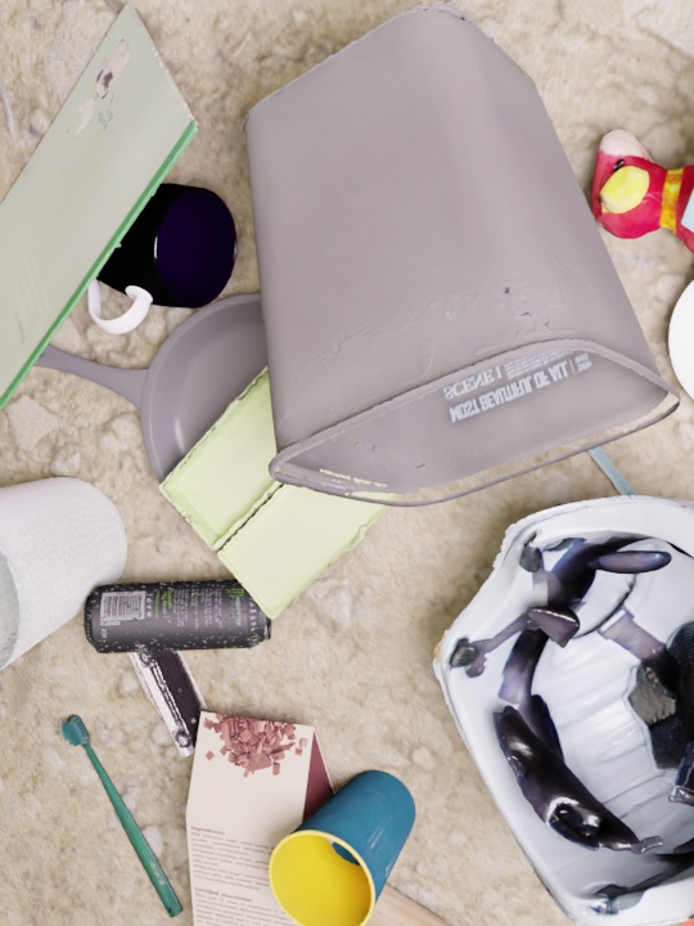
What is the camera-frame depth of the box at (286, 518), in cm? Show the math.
Edges: (209, 428), (330, 566)
Physical size across the line of sight ≈ 12.9 cm
Apparent size = √((330 − 209)² + (566 − 428)²) = 184 px
Focal length ≈ 1180 px
Depth = focal length × physical size / apparent size = 1180 × 12.9 / 184 = 82.7 cm
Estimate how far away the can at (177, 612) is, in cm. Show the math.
Edges: (84, 628), (270, 620)
Physical size across the line of sight ≈ 14.1 cm
Apparent size = √((270 − 84)² + (628 − 620)²) = 186 px
Depth = focal length × physical size / apparent size = 1180 × 14.1 / 186 = 89.5 cm
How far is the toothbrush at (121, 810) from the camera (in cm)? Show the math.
Edges: (66, 717), (175, 916)
Physical size across the line of sight ≈ 19.2 cm
Apparent size = √((175 − 66)² + (916 − 717)²) = 227 px
Depth = focal length × physical size / apparent size = 1180 × 19.2 / 227 = 99.8 cm
